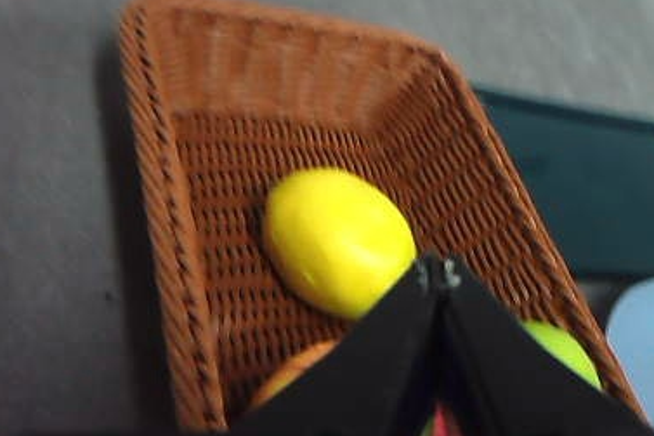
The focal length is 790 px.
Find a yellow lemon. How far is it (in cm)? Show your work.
Pixel: (335, 240)
Endpoints: (284, 284), (378, 190)
Apparent size = √((378 - 284)² + (284 - 190)²) = 133 px
Actual size ≈ 5.8 cm
Distance = focal length · actual size / apparent size = 790 · 5.8 / 133 = 34.5 cm
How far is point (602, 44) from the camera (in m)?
0.753
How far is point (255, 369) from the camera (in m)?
0.323
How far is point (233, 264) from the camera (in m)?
0.352
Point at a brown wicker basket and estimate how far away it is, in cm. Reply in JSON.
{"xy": [226, 94], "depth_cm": 41.7}
